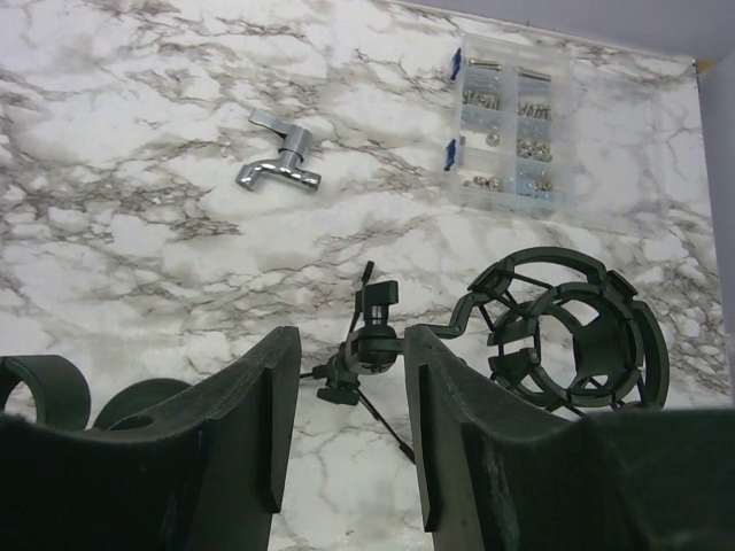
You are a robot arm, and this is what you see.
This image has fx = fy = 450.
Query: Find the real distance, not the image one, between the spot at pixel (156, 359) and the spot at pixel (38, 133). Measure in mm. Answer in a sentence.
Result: The direct distance between the spot at pixel (156, 359) and the spot at pixel (38, 133) works out to 263 millimeters.
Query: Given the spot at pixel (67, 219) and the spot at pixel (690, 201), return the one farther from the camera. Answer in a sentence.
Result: Between the spot at pixel (67, 219) and the spot at pixel (690, 201), the one lying at greater depth is the spot at pixel (690, 201).
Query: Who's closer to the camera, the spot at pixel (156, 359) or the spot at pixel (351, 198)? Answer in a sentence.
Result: Checking the spot at pixel (156, 359) against the spot at pixel (351, 198), the one with less depth is the spot at pixel (156, 359).
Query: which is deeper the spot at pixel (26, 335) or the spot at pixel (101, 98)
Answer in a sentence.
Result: Between the spot at pixel (26, 335) and the spot at pixel (101, 98), the object deeper in the scene is the spot at pixel (101, 98).
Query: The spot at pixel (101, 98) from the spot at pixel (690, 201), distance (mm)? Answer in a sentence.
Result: The actual distance between the spot at pixel (101, 98) and the spot at pixel (690, 201) is close to 692 millimeters.
